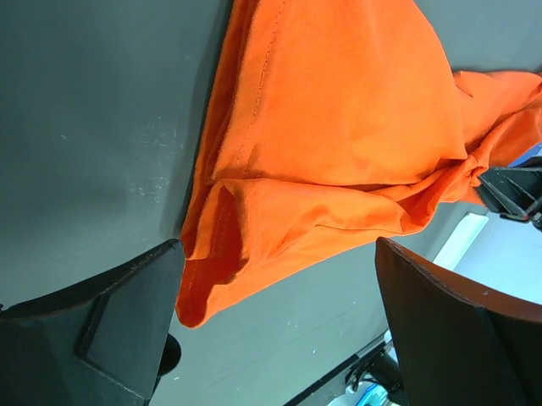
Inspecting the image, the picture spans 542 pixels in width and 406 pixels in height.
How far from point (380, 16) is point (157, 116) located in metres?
0.130

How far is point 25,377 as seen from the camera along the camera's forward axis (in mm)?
61

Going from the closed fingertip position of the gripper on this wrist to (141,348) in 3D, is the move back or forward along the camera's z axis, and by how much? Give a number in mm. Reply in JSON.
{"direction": "back", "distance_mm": 45}

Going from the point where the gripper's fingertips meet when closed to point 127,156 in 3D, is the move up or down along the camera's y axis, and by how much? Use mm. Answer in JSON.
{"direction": "up", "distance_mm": 40}

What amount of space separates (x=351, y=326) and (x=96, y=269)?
445 mm

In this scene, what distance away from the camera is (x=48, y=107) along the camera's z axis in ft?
0.380

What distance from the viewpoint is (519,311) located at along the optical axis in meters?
0.067

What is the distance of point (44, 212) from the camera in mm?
133

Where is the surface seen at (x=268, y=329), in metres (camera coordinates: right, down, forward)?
(-0.007, 0.127, 0.332)

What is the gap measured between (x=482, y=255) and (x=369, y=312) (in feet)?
1.561

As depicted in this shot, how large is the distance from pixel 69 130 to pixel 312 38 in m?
0.112

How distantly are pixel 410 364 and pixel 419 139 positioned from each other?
0.747 feet

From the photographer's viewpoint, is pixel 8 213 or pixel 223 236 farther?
pixel 223 236

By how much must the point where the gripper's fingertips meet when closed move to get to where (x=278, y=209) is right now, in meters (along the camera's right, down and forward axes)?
(0.001, -0.016, 0.039)

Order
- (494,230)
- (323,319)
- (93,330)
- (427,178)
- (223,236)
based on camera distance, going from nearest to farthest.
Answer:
(93,330) → (223,236) → (427,178) → (323,319) → (494,230)

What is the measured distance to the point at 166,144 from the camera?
15.3 centimetres

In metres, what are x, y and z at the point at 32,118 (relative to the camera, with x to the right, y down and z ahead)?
(-0.085, -0.030, 0.114)

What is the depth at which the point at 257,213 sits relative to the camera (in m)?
0.169

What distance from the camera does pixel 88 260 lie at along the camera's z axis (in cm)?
15.8

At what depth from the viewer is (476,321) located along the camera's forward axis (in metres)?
0.071

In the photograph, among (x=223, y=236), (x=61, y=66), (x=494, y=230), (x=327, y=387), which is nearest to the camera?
(x=61, y=66)

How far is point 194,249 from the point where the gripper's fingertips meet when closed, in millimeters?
52

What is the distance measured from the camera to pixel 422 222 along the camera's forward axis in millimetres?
354

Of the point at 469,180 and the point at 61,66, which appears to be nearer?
the point at 61,66

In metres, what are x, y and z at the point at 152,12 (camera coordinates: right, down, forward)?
(-0.046, -0.071, 0.121)

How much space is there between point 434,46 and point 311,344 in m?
0.375

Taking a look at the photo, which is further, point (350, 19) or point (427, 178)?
point (427, 178)
